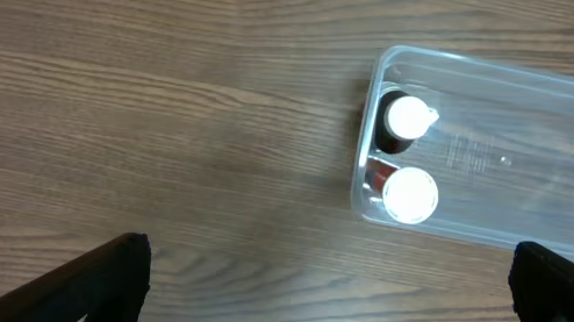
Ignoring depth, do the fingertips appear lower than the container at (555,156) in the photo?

Yes.

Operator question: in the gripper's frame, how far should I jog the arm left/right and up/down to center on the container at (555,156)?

23.0 centimetres to the right and 12.7 centimetres down.

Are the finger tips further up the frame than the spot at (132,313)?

Yes.

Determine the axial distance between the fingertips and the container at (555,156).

25.7 centimetres forward.

